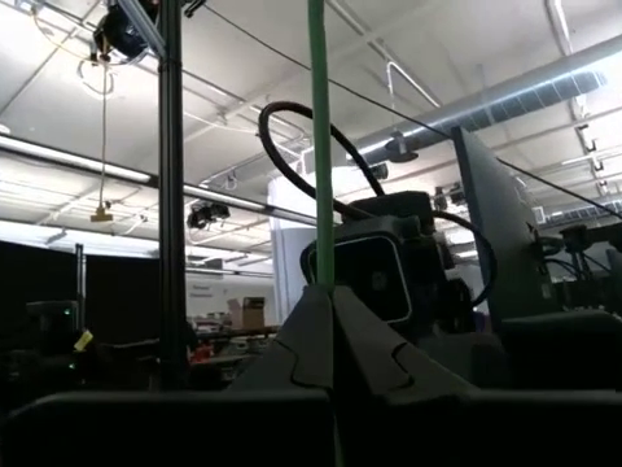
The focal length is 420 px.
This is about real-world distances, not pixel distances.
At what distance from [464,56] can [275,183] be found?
2.19 meters

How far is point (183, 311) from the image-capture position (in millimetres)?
588

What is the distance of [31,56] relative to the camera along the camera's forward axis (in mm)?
2560

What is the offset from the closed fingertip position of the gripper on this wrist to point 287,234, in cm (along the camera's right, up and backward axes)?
(-26.4, 1.2, -431.3)

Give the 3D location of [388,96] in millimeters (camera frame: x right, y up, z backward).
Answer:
(668, 1192, -3680)

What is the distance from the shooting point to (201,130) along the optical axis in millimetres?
3656

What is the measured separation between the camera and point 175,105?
0.69 meters

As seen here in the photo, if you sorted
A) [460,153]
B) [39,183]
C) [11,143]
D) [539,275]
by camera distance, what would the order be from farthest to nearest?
[39,183]
[11,143]
[539,275]
[460,153]

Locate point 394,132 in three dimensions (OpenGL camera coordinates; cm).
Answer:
(72.0, 87.1, -366.4)

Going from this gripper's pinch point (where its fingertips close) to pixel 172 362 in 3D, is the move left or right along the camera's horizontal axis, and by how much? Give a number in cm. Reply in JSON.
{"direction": "left", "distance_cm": 19.4}

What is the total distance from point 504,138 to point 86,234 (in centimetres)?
469.1

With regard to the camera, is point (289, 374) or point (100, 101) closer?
point (289, 374)

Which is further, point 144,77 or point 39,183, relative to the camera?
point 39,183

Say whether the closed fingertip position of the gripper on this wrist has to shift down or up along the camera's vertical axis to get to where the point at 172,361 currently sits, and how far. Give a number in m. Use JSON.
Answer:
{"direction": "down", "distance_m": 0.156}

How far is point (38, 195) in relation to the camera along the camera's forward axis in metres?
4.10

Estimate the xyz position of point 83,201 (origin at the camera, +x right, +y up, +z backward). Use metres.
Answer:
(-2.416, 0.337, -4.295)

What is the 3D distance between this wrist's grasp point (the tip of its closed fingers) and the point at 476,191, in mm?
675

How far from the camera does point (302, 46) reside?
2999mm

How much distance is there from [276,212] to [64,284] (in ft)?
8.76

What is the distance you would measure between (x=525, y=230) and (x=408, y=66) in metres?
2.81

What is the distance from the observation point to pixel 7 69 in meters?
2.62

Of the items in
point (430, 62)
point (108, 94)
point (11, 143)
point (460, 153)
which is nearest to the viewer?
point (460, 153)

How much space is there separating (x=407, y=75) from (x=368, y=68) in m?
0.38

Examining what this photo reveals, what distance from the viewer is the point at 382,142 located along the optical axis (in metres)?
3.73

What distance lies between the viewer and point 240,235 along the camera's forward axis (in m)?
4.95

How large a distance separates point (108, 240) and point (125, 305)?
2919 millimetres

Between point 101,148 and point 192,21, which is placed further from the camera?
point 101,148
